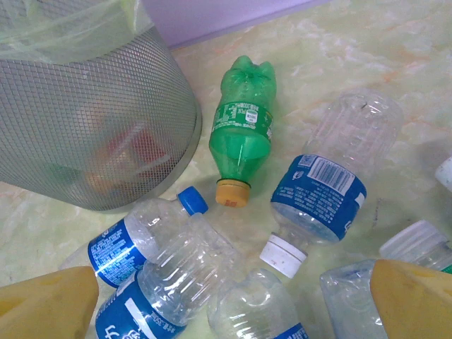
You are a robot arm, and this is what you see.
Panning a tight window horizontally from the green bottle at 239,144 toward the barcode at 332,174: is that a pan to the right or left? right
Which is horizontally closer to the image's left edge, the barcode or the green bottle at 239,144? the green bottle
Counting pixel rows from the top of the image, which of the blue-labelled bottle at 318,199 or the green bottle at 239,144 has the higher row index? the blue-labelled bottle
Which of the green bottle at 239,144 or the blue-labelled bottle at 318,199 would a wiper moving upward from the image's bottom border reach sooner? the blue-labelled bottle
A person stands in front of the camera, facing it. Which of their hands, right or left, is nearer to the blue-labelled bottle at 318,199? left
